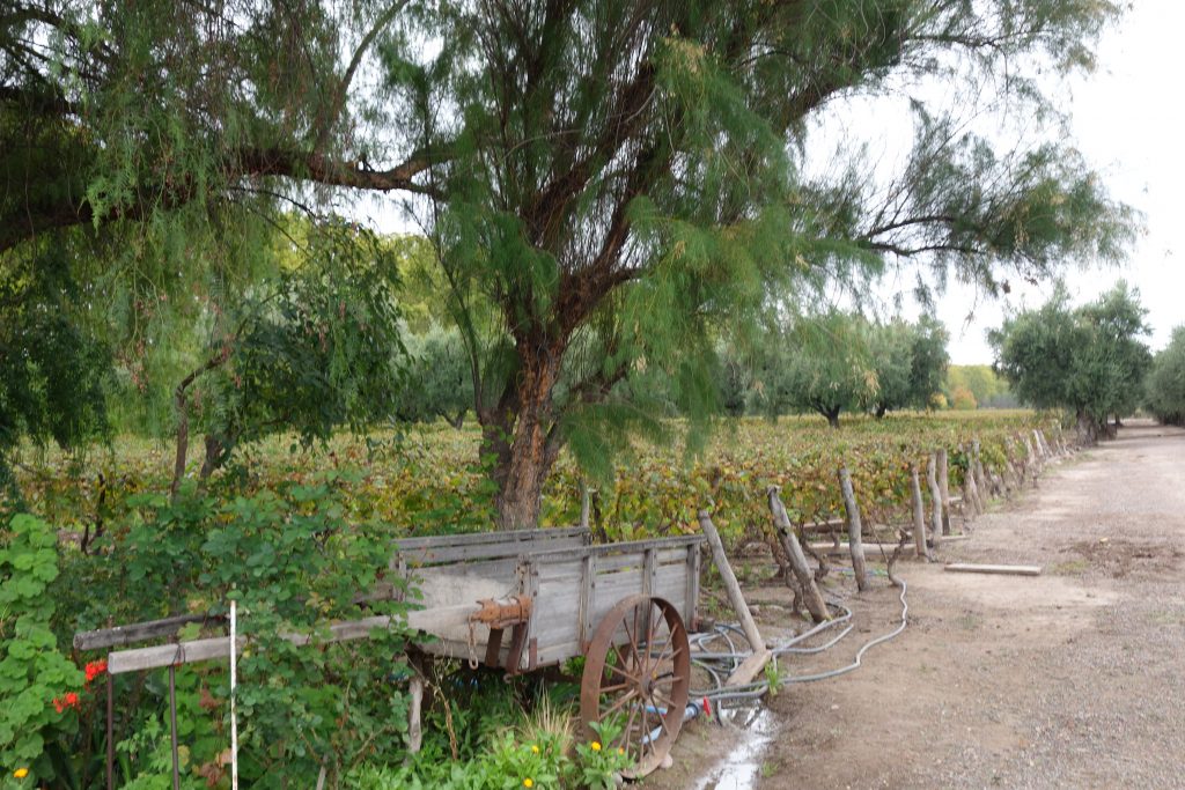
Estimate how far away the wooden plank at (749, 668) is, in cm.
618.4
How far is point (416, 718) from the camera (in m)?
4.20
